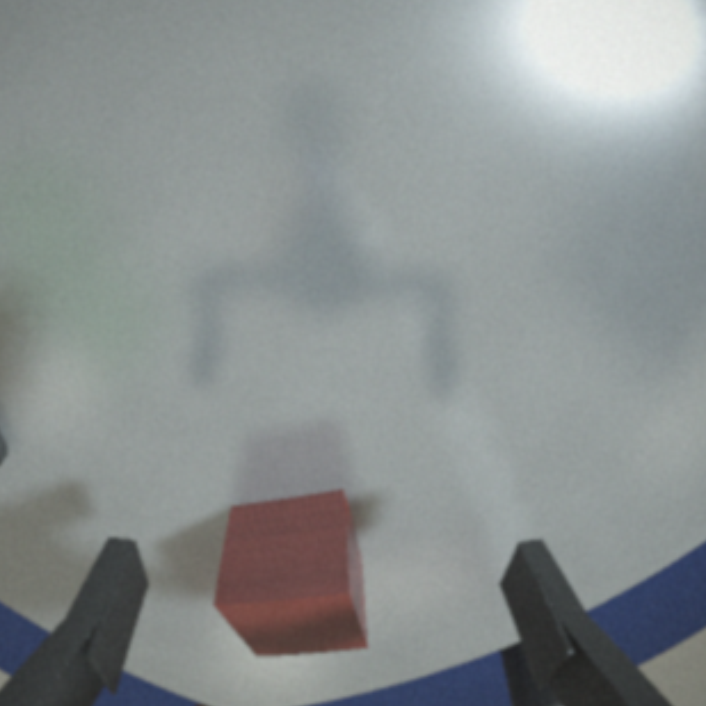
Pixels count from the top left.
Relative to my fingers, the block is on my left.
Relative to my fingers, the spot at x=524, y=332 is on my right.
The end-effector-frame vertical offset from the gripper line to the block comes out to 2.2 cm down.
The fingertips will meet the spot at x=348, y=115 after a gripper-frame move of 0.3 cm right, 11.5 cm up and 3.8 cm forward.
